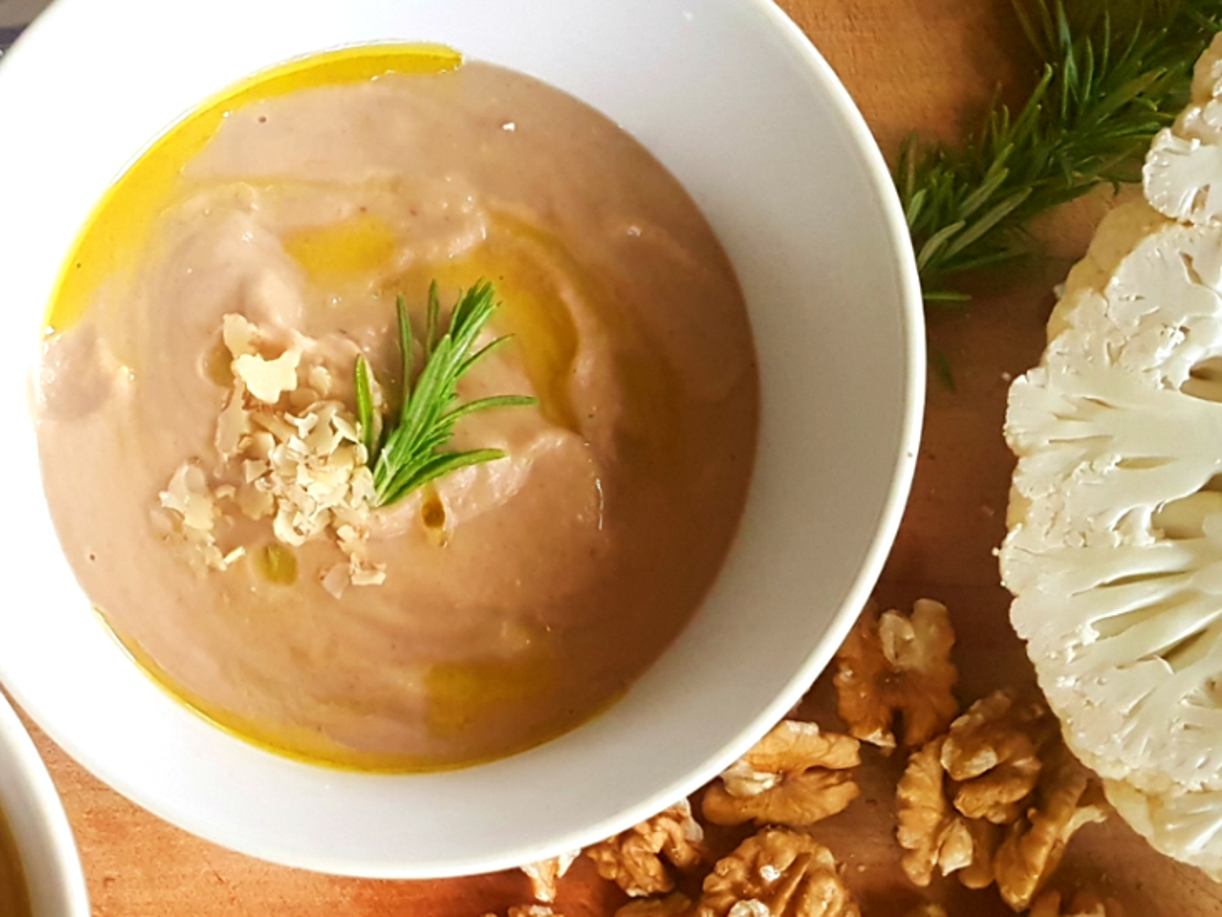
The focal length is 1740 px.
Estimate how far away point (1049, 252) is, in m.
0.294
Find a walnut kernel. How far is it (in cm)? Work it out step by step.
Pixel: (786, 779)
Opposite edges: (704, 807), (857, 756)
Apparent span = sqrt((857 - 704)**2 + (807 - 756)**2) = 161 px
True span ~ 2.7 cm
Depth = focal length * true span / apparent span = 1740 * 2.7 / 161 = 29.2 cm
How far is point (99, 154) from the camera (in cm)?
27.0
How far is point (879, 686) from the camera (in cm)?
28.6
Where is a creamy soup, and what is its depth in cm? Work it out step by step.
Pixel: (317, 297)
Opposite edges: (35, 392), (751, 429)
Apparent span = sqrt((751 - 35)**2 + (429 - 392)**2) = 717 px
True span ~ 11.0 cm
Depth = focal length * true span / apparent span = 1740 * 11.0 / 717 = 26.7 cm
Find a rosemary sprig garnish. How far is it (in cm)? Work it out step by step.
Pixel: (430, 395)
Opposite edges: (387, 506), (477, 280)
Apparent span = sqrt((477 - 387)**2 + (506 - 280)**2) = 243 px
True span ~ 3.6 cm
Depth = focal length * true span / apparent span = 1740 * 3.6 / 243 = 25.8 cm
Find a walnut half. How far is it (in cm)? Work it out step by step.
Pixel: (971, 787)
Opposite edges: (914, 884), (1026, 697)
Apparent span = sqrt((1026 - 914)**2 + (884 - 697)**2) = 218 px
True span ~ 3.6 cm
Depth = focal length * true span / apparent span = 1740 * 3.6 / 218 = 28.7 cm
